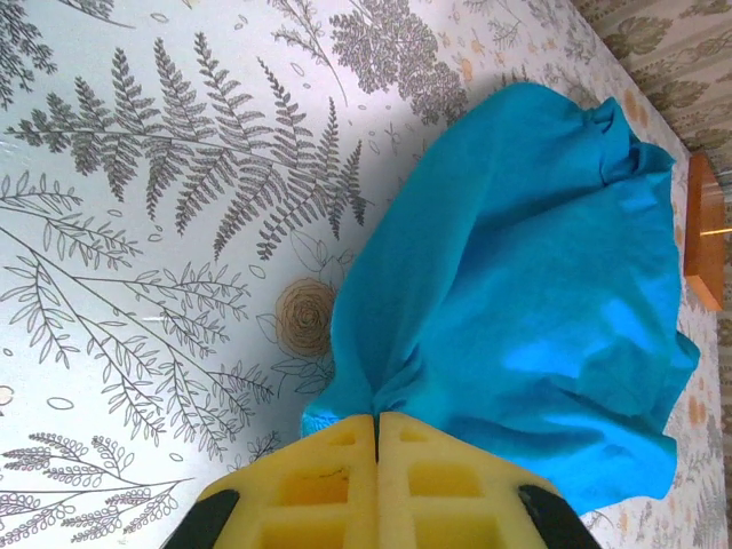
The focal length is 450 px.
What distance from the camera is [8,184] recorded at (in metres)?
0.151

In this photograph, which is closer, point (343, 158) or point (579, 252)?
point (343, 158)

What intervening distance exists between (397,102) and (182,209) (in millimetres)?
154

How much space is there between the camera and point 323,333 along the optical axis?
0.227 m

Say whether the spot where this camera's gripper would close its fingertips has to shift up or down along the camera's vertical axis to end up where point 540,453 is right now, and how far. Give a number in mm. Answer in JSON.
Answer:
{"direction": "down", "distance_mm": 79}

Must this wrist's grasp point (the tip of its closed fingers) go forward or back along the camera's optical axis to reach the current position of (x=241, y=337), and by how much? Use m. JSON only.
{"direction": "forward", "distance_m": 0.105}

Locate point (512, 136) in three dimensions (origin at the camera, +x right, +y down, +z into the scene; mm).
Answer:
(106, -103, 329)

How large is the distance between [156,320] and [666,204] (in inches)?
17.94

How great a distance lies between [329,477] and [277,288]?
5.82 inches

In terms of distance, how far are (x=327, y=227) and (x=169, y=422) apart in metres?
0.118

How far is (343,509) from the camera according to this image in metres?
0.060

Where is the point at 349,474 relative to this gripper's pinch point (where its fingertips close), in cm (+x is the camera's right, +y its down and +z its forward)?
(-0.5, -0.3, -2.4)

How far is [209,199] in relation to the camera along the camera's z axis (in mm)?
195

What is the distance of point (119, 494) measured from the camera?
0.163m

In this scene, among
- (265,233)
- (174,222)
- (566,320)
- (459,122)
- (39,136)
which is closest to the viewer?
(39,136)

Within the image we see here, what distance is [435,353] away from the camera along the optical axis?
0.833 ft

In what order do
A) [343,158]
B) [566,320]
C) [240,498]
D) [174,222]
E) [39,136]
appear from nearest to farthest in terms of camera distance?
[240,498] → [39,136] → [174,222] → [343,158] → [566,320]

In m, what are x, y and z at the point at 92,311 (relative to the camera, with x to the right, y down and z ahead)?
(-0.103, 0.013, 0.163)

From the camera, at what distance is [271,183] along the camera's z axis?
216 mm

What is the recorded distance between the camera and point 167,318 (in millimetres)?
180

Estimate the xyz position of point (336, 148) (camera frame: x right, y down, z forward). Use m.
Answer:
(-0.018, -0.070, 0.244)

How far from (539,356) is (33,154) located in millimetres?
287

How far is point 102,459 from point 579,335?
294 mm

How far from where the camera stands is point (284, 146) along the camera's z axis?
222mm

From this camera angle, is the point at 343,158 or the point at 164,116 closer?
the point at 164,116

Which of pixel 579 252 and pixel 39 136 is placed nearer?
pixel 39 136

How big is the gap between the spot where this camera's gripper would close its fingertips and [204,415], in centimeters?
11.9
